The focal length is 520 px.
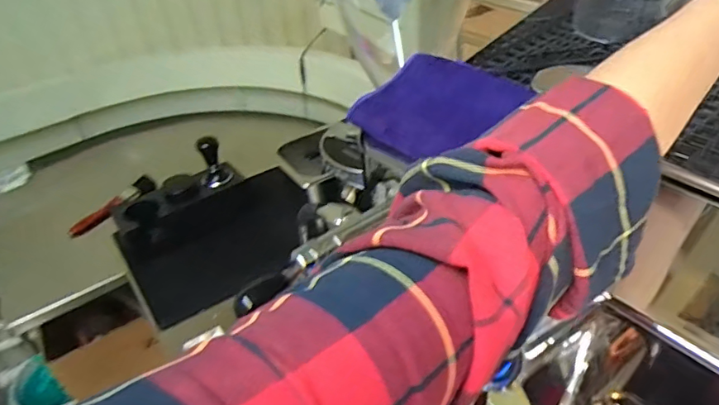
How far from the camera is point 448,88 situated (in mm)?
452

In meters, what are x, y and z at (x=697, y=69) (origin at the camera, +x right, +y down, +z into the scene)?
(0.178, -0.070, 0.272)

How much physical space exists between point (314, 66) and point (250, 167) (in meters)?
0.374

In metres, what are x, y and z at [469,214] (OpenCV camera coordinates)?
(0.044, 0.005, 0.206)

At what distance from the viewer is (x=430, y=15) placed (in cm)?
82.4

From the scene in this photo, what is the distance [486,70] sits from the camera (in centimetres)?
46.5

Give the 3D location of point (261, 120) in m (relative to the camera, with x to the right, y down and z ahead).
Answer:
(-0.295, -0.248, 1.557)

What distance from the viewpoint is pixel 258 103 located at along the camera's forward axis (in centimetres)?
148.3

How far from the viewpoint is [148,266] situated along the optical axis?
100.7 centimetres

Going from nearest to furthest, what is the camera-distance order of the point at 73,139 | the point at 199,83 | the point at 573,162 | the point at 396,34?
the point at 573,162, the point at 396,34, the point at 73,139, the point at 199,83

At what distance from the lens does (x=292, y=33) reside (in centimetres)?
167.4

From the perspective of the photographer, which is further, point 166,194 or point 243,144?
point 243,144

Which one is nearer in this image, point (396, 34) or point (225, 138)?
point (396, 34)

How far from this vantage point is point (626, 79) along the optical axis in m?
0.261

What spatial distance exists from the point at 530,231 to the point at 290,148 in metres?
0.837

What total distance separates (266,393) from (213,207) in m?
0.909

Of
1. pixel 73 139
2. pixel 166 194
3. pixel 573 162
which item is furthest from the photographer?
pixel 73 139

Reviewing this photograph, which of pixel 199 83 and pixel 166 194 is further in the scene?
pixel 199 83

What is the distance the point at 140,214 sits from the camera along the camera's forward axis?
38.04 inches

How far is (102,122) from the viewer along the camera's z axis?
1532mm

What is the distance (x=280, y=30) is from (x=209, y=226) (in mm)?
837

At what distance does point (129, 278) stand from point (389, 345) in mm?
949

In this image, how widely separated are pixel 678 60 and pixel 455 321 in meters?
0.193
